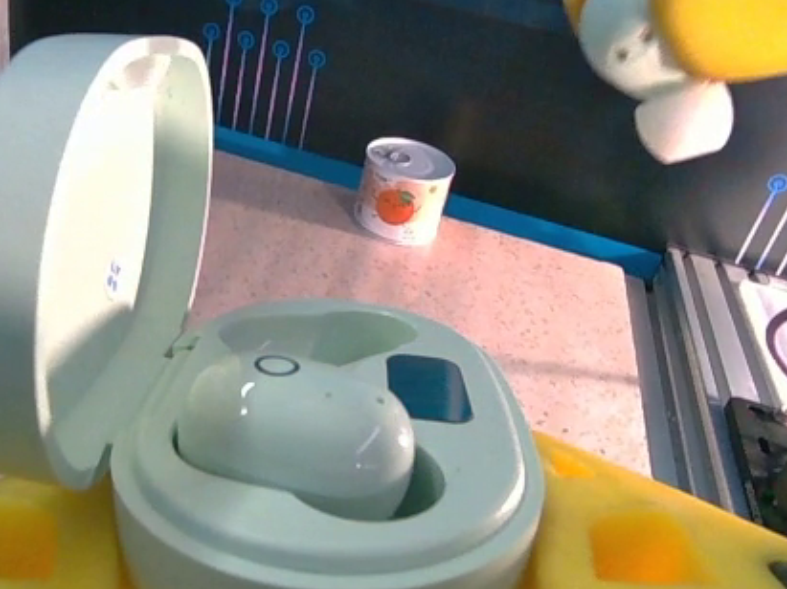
the earbud at 303,427 end-to-end length (mm): 20
est. distance the orange-printed can at 404,182 to the earbud at 303,427 (mm): 534
width of the orange-printed can in scene (mm): 70
sensor-to-earbud at 303,427 distance (mm): 61
